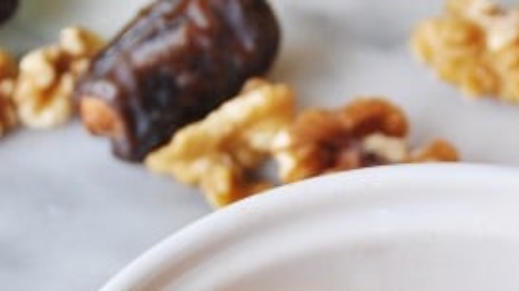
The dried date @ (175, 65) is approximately 17 millimeters in width.
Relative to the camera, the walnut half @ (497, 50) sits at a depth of 451 millimeters.
